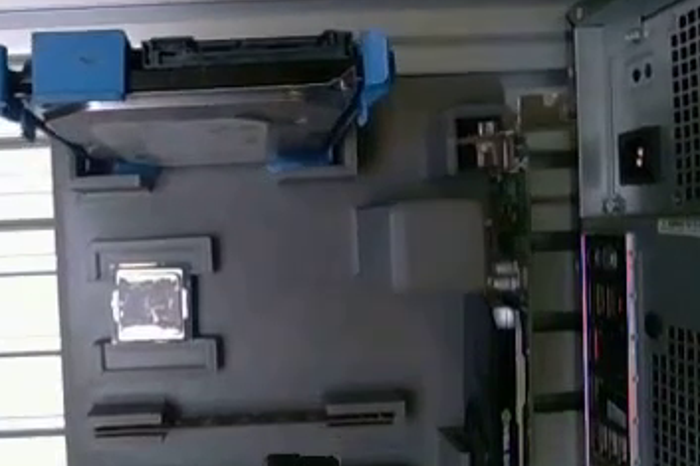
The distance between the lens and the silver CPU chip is 36 cm.
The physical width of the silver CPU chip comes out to 3 cm.
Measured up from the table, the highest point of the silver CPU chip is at 2 cm.
